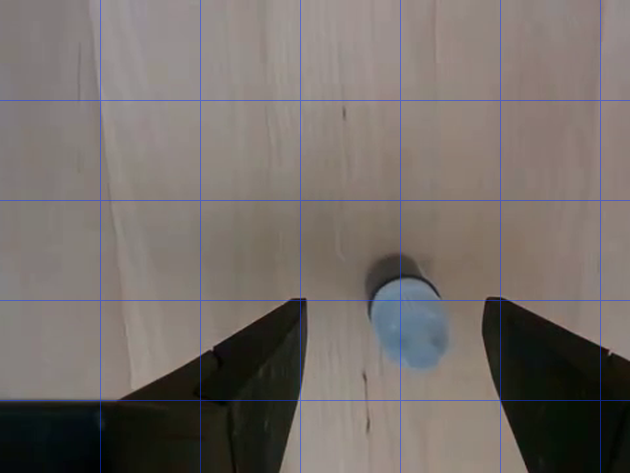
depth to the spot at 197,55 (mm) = 127
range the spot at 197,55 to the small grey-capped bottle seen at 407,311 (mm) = 94
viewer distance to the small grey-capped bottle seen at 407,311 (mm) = 94
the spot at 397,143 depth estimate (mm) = 125
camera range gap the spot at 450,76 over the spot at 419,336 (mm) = 27
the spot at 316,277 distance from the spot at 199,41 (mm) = 77
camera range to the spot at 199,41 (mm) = 126
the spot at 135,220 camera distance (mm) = 136
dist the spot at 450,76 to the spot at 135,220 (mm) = 104
